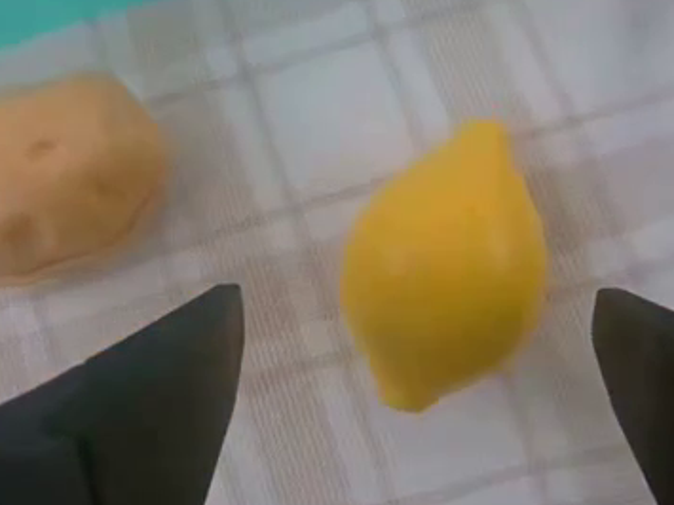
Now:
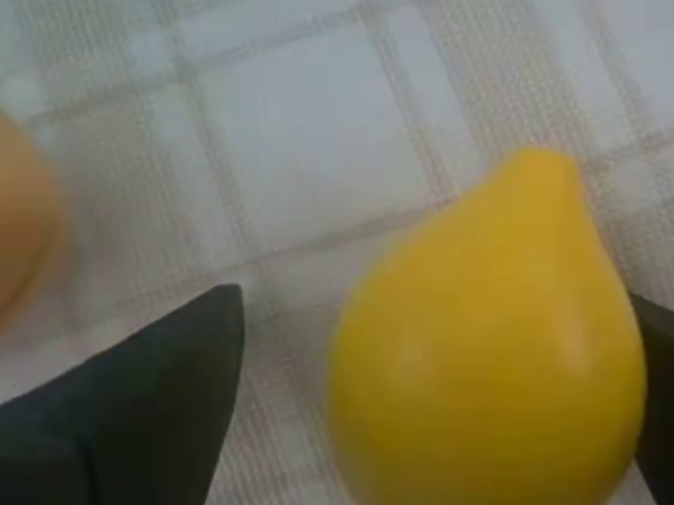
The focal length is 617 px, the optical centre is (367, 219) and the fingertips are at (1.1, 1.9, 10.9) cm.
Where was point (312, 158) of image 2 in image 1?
[334, 134]
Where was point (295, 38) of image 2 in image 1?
[324, 52]
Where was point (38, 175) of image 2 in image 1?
[156, 137]
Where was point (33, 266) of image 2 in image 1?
[142, 204]
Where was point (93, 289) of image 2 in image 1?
[179, 225]
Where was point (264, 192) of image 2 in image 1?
[299, 157]
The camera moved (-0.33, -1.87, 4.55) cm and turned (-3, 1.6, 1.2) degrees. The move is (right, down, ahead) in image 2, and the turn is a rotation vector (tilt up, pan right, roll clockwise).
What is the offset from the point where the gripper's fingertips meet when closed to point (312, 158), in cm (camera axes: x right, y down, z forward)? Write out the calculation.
In image 1: (334, 134)
Lens distortion: small
With the camera's turn undone = (334, 134) rotated by (3, -1.6, -1.2) degrees = (314, 102)
Parallax in y = 102 - 158 = -56 px
Pixels from centre = 102 - 219 = -117 px
Depth = (focal length * move down - pixels from centre * move ahead) / parallax = (617 * (-1.87) - (-117) * 4.55) / (-56) = (-1153.79 - (-532.35)) / (-56) = -621.44 / (-56) = 11.1 cm
Right of the camera = (x - centre x) * depth / focal length = (312 - 367) * 11.1 / 617 = -1.0 cm
Down from the camera = (y - centre y) * depth / focal length = (158 - 219) * 11.1 / 617 = -1.1 cm
From the fingertips = (right, down, depth) - fingertips = (-1.0, -1.1, 11.1) - (1.1, 1.9, 10.9) = (-2.1, -3.0, 0.2) cm
Between the fingers? no
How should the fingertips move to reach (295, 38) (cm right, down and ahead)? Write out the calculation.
In image 1: (324, 52)
Lens distortion: small
With the camera's turn undone = (324, 52) rotated by (3, -1.6, -1.2) degrees = (302, 17)
Parallax in y = 17 - 38 = -21 px
Pixels from centre = 17 - 219 = -202 px
Depth = (focal length * move down - pixels from centre * move ahead) / parallax = (617 * (-1.87) - (-202) * 4.55) / (-21) = (-1153.79 - (-919.1)) / (-21) = -234.69 / (-21) = 11.2 cm
Right of the camera = (x - centre x) * depth / focal length = (295 - 367) * 11.2 / 617 = -1.3 cm
Down from the camera = (y - centre y) * depth / focal length = (38 - 219) * 11.2 / 617 = -3.3 cm
From the fingertips = (right, down, depth) - fingertips = (-1.3, -3.3, 11.2) - (1.1, 1.9, 10.9) = (-2.4, -5.2, 0.3) cm
Between the fingers? no
